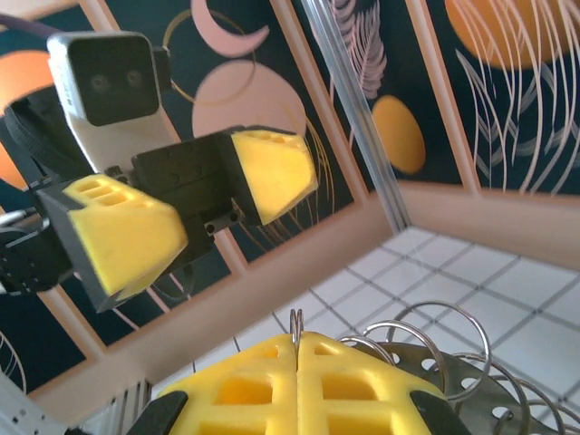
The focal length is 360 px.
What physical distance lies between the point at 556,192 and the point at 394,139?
0.358 metres

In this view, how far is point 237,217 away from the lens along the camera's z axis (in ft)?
0.808

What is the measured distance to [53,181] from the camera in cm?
24.9

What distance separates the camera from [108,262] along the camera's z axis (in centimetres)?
12.9

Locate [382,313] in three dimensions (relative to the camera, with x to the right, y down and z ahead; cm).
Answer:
(16.8, 16.6, 64.4)

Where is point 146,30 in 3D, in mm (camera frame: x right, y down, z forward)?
(-280, -373, 693)

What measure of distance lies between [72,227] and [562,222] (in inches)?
25.19

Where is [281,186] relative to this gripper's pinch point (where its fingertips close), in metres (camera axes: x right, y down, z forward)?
(-0.007, -0.054, 0.106)

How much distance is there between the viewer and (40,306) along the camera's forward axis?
0.704 metres

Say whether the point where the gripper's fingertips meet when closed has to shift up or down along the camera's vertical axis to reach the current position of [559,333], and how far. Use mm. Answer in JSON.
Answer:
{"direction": "down", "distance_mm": 109}

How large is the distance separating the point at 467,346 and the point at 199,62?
0.705 metres

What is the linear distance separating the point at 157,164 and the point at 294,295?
682 millimetres

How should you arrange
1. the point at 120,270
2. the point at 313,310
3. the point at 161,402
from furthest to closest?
the point at 313,310 → the point at 120,270 → the point at 161,402

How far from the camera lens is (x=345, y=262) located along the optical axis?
0.900 meters

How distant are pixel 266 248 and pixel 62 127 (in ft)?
2.051

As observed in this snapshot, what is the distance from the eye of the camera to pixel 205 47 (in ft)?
2.404

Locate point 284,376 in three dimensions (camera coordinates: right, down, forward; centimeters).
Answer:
(-0.1, 3.0, 6.9)

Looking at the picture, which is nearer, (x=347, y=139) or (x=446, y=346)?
(x=446, y=346)

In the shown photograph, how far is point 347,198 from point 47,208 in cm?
79.0

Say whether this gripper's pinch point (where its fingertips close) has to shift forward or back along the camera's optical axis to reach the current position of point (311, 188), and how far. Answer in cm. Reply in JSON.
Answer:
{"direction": "forward", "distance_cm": 9.6}

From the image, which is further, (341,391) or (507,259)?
(507,259)

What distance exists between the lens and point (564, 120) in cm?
46.3

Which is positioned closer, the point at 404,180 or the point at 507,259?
the point at 507,259

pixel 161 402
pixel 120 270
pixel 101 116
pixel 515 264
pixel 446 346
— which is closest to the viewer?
pixel 161 402

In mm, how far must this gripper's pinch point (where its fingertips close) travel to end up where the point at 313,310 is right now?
675

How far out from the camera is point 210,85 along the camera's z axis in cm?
75.0

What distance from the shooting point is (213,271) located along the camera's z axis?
0.810 meters
